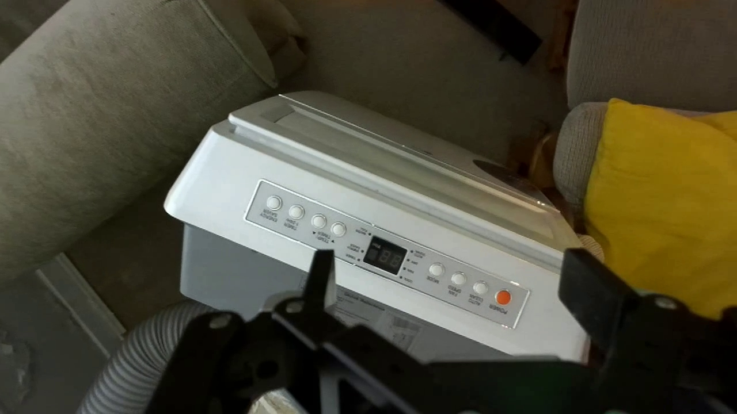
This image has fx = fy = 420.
Query: Can you measure the spot at pixel (341, 73) to the spot at pixel (405, 211)? Use inches. Number only.
Result: 34.4
Query: Can you measure the spot at pixel (171, 138) to the spot at pixel (490, 33)? Use inches. Number only.
Result: 33.0
Query: Can you measure the spot at pixel (482, 366) to the spot at pixel (716, 127)? Use inches. Number only.
Result: 29.7
